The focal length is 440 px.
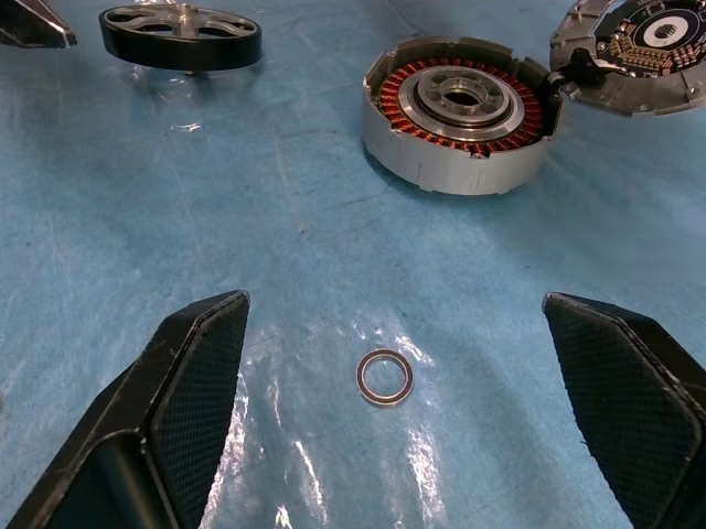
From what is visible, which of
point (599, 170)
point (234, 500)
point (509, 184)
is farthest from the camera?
point (599, 170)

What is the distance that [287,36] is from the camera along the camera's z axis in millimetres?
285

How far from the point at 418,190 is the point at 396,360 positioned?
0.09 meters

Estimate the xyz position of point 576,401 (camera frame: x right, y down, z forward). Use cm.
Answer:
(4.9, 2.9, 9.1)

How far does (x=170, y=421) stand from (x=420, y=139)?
0.485ft

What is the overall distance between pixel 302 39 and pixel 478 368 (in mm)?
239

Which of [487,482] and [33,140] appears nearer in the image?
[487,482]

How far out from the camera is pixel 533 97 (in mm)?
209

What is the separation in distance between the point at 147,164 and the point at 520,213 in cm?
17.9

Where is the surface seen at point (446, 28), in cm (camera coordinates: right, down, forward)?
(6.9, -16.7, 30.1)

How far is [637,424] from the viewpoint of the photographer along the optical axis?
7.1cm

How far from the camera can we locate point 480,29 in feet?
0.99

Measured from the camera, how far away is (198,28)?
23.1 centimetres

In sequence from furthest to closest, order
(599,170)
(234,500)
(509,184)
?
(599,170) → (509,184) → (234,500)

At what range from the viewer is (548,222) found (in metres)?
0.20

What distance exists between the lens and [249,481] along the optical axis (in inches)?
5.28

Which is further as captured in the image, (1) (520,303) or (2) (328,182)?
(2) (328,182)

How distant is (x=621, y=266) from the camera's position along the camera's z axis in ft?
0.60

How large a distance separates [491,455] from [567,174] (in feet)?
0.48

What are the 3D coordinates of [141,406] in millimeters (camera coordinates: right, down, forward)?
(-29, 20, 61)

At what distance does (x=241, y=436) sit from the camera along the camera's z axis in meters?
0.14

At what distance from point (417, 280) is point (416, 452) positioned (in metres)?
0.07

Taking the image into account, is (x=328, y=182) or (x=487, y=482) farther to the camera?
(x=328, y=182)
